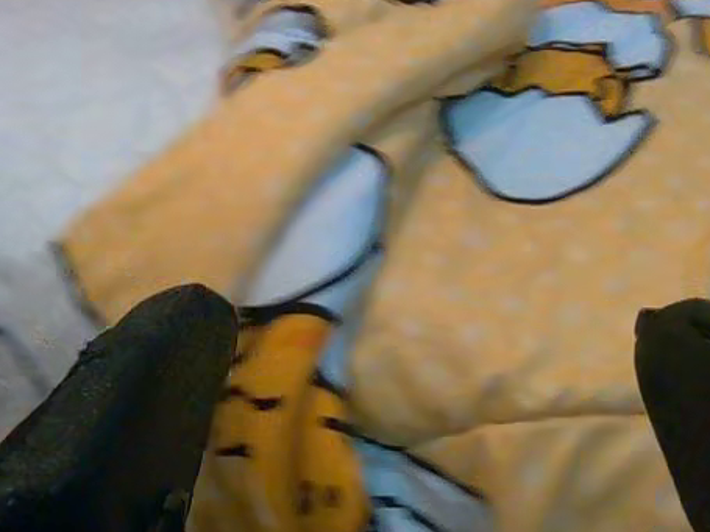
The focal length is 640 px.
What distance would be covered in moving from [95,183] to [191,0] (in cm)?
30.8

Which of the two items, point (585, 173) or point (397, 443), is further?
point (585, 173)

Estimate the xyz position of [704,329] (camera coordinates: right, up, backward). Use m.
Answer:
(0.046, -0.008, -0.082)

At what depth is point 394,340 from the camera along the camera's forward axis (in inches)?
12.43

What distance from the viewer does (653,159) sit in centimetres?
36.8

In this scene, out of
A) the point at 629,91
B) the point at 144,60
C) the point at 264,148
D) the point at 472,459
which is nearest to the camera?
the point at 472,459

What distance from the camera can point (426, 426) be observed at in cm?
30.6

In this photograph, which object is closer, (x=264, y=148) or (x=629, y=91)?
(x=264, y=148)

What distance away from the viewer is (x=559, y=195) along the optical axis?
14.14 inches

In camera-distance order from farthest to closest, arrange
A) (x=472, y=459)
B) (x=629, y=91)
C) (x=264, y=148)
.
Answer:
(x=629, y=91) → (x=264, y=148) → (x=472, y=459)

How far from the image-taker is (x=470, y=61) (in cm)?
40.5

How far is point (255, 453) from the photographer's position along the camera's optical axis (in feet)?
1.044

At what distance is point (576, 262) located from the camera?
12.69 inches

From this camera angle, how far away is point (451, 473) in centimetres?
30.6

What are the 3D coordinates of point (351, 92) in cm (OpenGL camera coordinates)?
(-0.1, 9.6, -36.0)

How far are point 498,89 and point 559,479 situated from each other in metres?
0.266

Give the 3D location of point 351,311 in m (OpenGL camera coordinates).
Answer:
(-0.001, -0.023, -0.324)

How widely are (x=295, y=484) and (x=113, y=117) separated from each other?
1.107ft

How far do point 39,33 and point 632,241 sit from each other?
606 millimetres

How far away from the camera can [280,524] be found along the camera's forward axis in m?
0.320

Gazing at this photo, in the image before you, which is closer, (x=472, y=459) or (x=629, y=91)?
(x=472, y=459)

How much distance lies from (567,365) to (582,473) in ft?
0.156

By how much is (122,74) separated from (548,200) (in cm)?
39.3
